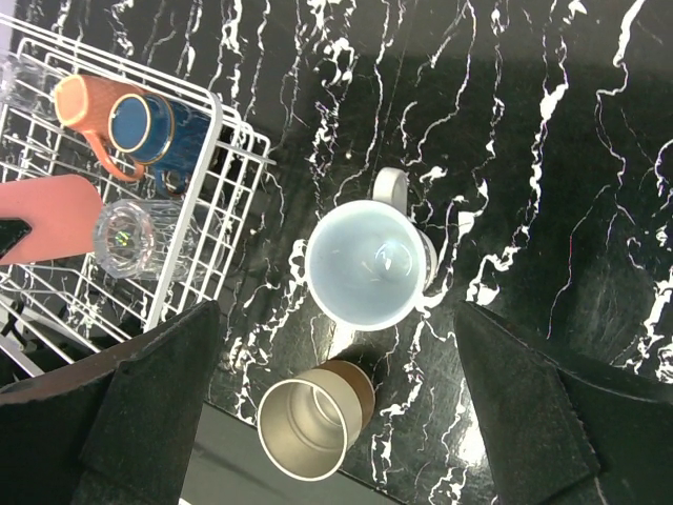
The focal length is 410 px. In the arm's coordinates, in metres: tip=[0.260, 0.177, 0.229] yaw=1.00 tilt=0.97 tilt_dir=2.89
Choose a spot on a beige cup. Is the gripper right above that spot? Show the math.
Beige cup: pixel (313, 415)
Where the gripper would land: (417, 292)
Error right in the picture ≈ -0.120 m
Error up in the picture ≈ -0.120 m
Picture right, in the arm's axes = (cos(yaw), sin(yaw)) = (cos(1.00), sin(1.00)) = (0.540, 0.841)
Picture up, in the arm's axes = (-sin(yaw), cos(yaw)) = (-0.841, 0.540)
Move = error right × picture right + error up × picture up = -0.120 × (0.540, 0.841) + (-0.120) × (-0.841, 0.540) = (0.036, -0.166) m
New position = tip + move = (0.260, 0.177) + (0.036, -0.166) = (0.296, 0.011) m
Length of the move = √(0.036² + (-0.166)²) = 0.170 m
Lined up (within 0.02 m)? 0.170 ≥ 0.02, so no
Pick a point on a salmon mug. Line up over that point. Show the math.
Salmon mug: pixel (85, 99)
Where the gripper would land: (417, 292)
Error right in the picture ≈ -0.283 m
Error up in the picture ≈ 0.165 m
Picture right, in the arm's axes = (cos(yaw), sin(yaw)) = (cos(1.00), sin(1.00)) = (0.540, 0.841)
Picture up, in the arm's axes = (-sin(yaw), cos(yaw)) = (-0.841, 0.540)
Move = error right × picture right + error up × picture up = -0.283 × (0.540, 0.841) + 0.165 × (-0.841, 0.540) = (-0.292, -0.149) m
New position = tip + move = (0.260, 0.177) + (-0.292, -0.149) = (-0.032, 0.028) m
Length of the move = √((-0.292)² + (-0.149)²) = 0.328 m
Lined up before the move (within 0.02 m)? 0.328 ≥ 0.02, so no
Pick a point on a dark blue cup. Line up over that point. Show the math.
Dark blue cup: pixel (155, 128)
Where the gripper would land: (417, 292)
Error right in the picture ≈ -0.216 m
Error up in the picture ≈ 0.133 m
Picture right, in the arm's axes = (cos(yaw), sin(yaw)) = (cos(1.00), sin(1.00)) = (0.540, 0.841)
Picture up, in the arm's axes = (-sin(yaw), cos(yaw)) = (-0.841, 0.540)
Move = error right × picture right + error up × picture up = -0.216 × (0.540, 0.841) + 0.133 × (-0.841, 0.540) = (-0.228, -0.110) m
New position = tip + move = (0.260, 0.177) + (-0.228, -0.110) = (0.032, 0.067) m
Length of the move = √((-0.228)² + (-0.110)²) = 0.253 m
Lined up before the move (within 0.02 m)? 0.253 ≥ 0.02, so no
